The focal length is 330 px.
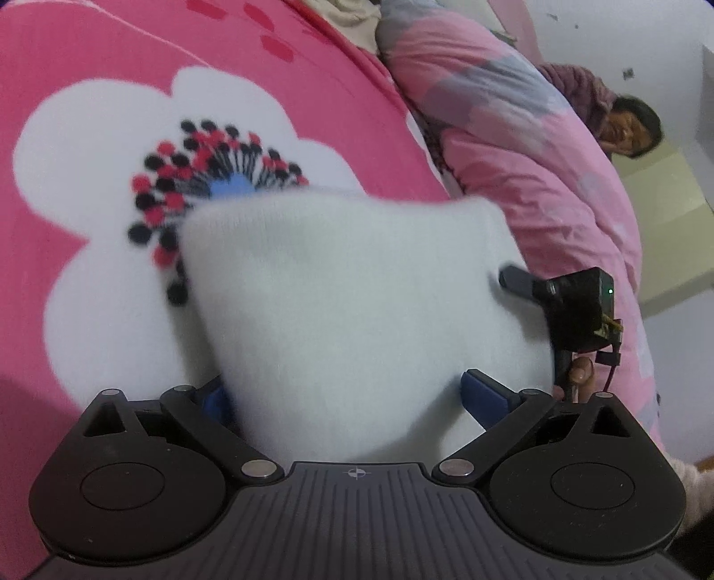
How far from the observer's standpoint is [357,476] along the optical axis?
61 mm

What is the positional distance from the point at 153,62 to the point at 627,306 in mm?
542

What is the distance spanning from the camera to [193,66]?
14.3 centimetres

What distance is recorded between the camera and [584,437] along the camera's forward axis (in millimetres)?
63

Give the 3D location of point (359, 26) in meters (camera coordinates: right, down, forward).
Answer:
(0.003, -0.461, 0.446)

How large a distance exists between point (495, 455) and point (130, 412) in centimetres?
9.4

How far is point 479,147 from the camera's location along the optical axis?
0.453m

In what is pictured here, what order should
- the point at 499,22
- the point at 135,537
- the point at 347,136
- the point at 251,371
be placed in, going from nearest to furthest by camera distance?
the point at 135,537, the point at 251,371, the point at 347,136, the point at 499,22

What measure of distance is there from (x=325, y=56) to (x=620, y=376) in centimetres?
55.5

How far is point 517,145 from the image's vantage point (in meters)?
0.424

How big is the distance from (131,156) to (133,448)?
0.352 feet

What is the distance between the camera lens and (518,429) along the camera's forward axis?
73 millimetres

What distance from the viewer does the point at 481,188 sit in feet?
1.540

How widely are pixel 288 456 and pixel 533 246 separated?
1.379 feet

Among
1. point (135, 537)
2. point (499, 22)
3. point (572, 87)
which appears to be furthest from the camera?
point (499, 22)

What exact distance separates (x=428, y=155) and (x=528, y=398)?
1.518ft

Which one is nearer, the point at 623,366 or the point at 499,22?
the point at 623,366

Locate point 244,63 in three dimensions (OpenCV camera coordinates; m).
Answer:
(-0.079, -0.162, 0.185)

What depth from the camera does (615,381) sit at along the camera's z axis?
1.120 ft

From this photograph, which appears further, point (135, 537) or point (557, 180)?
point (557, 180)

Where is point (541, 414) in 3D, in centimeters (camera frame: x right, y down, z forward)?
(5.1, 3.3, 7.8)

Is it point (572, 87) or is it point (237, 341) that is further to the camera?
point (572, 87)

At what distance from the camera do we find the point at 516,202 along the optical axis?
426 millimetres
